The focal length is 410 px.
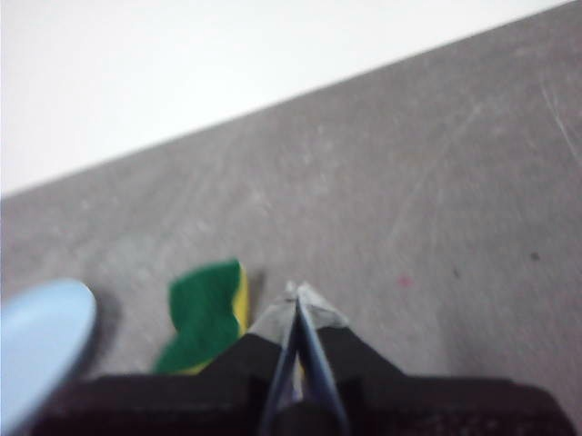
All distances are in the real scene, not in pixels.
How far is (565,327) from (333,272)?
6.48 inches

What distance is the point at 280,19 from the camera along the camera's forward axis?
706mm

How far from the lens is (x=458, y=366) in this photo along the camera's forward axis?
0.24m

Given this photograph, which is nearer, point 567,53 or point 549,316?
point 549,316

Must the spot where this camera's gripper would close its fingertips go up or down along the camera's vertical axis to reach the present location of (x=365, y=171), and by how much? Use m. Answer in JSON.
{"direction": "up", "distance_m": 0.077}

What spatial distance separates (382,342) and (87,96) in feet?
2.56

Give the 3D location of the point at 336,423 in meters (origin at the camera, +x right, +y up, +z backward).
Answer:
(0.007, -0.037, -0.074)

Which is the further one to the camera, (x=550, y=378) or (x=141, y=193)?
(x=141, y=193)

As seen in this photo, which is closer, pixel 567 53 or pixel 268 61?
pixel 567 53

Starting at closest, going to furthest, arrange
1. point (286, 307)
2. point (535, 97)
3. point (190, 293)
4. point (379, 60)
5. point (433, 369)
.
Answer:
point (286, 307)
point (433, 369)
point (190, 293)
point (535, 97)
point (379, 60)

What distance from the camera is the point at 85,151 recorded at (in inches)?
34.61

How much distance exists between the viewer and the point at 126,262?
490mm

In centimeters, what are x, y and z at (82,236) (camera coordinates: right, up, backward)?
(-31.5, -2.9, -60.0)

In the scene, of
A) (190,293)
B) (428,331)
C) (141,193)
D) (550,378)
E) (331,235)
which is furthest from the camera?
(141,193)

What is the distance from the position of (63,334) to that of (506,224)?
41.3 centimetres

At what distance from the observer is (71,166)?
902mm

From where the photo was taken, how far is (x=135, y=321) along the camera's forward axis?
390 mm

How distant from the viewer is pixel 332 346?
0.298ft

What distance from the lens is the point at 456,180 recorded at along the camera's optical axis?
1.263 feet

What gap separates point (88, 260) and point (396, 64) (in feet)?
1.90

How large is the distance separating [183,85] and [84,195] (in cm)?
27.4

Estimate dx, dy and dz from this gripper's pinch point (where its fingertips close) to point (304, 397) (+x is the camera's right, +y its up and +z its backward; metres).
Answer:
(0.002, -0.022, 0.024)

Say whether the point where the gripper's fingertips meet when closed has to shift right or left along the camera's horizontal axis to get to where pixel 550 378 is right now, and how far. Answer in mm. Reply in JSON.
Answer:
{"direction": "right", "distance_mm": 134}

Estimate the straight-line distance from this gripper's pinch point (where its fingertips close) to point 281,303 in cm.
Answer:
1.9

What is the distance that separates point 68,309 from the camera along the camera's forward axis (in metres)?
0.43

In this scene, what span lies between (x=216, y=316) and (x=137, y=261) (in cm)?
21.5

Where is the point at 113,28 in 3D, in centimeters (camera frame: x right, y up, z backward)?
(-32.9, 33.5, -73.2)
